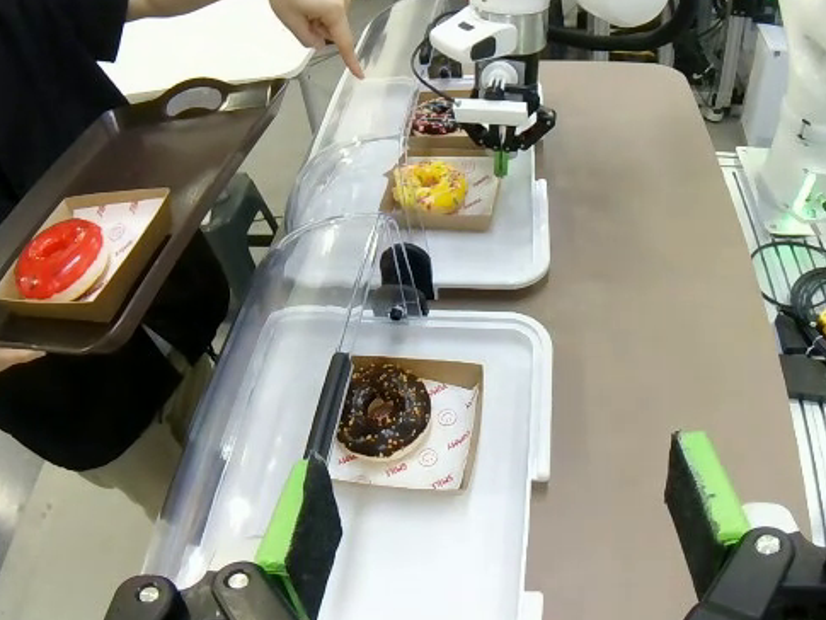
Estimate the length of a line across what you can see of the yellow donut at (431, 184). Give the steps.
True size ~ 9.1 cm
Edge pixels: (394, 187), (465, 187)
Size in the image = 465 - 394 = 71 px
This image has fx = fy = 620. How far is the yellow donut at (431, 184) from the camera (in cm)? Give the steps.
Distance = focal length * true size / size in the image = 620 * 9.1 / 71 = 79.5 cm
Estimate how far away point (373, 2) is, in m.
3.609
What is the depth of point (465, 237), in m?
0.721
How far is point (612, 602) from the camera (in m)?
0.438
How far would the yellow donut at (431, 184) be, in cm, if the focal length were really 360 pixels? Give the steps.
Distance = focal length * true size / size in the image = 360 * 9.1 / 71 = 46.1 cm
